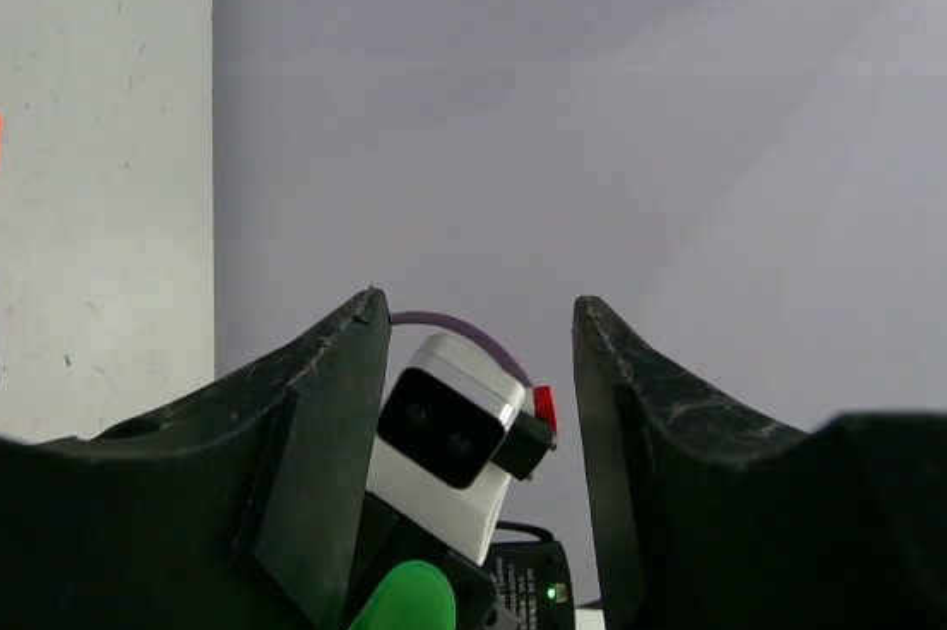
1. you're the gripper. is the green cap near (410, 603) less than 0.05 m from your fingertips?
No
